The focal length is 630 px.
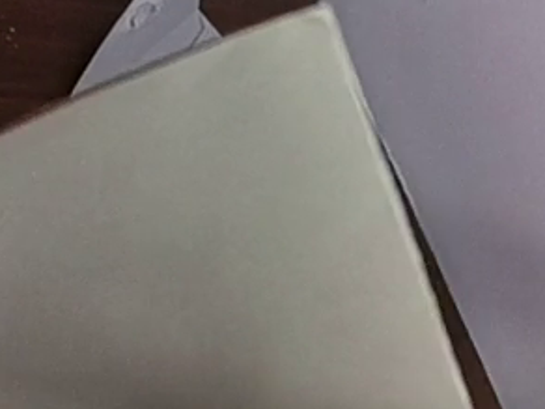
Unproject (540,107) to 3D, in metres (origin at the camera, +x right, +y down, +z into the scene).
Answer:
(0.313, -0.117, 0.688)

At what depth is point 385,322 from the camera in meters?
0.064

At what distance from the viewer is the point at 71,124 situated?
6.8cm

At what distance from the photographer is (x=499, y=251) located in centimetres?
73.3

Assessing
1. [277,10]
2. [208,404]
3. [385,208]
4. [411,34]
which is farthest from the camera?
[411,34]

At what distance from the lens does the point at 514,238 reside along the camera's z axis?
720 mm

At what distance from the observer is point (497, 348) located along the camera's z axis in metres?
0.742

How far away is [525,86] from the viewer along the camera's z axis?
0.698 metres

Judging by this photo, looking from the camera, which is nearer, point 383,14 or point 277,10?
point 277,10

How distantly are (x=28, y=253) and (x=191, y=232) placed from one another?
0.027 m

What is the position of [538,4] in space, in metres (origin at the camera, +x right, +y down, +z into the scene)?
(0.311, -0.243, 0.678)

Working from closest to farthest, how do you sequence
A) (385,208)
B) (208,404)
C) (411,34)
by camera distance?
(385,208) < (208,404) < (411,34)

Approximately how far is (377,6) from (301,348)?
0.802 metres

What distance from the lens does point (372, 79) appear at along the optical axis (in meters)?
0.822

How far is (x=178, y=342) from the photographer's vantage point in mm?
77

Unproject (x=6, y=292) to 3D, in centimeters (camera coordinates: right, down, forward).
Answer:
(-3.9, 1.2, 8.7)

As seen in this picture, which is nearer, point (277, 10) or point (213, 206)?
point (213, 206)

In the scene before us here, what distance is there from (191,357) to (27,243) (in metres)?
0.027

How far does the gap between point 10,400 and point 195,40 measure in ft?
1.591

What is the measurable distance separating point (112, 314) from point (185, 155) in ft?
0.089

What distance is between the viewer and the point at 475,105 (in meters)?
0.739

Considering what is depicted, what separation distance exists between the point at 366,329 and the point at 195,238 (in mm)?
21

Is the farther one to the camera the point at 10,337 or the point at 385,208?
the point at 10,337
